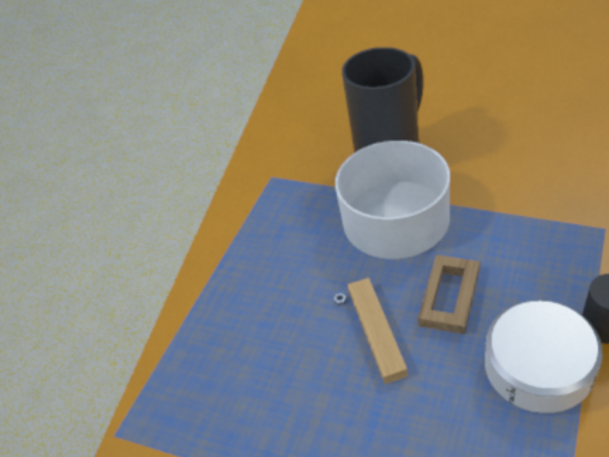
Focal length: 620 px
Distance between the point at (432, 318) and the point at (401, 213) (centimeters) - 13.7 centimeters
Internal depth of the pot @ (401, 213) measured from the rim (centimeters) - 5.1 centimeters
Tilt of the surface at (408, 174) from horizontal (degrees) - 89°
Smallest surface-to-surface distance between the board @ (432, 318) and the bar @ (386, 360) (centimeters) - 2.5 centimeters
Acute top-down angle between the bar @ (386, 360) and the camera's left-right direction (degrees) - 76°
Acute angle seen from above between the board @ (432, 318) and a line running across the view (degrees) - 70°
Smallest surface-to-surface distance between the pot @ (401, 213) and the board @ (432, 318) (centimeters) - 1.8 centimeters
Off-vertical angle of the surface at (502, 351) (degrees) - 89°
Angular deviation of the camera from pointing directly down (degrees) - 45°
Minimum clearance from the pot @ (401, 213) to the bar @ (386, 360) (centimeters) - 3.4 centimeters
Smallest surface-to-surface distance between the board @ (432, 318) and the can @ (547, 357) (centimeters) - 2.2 centimeters
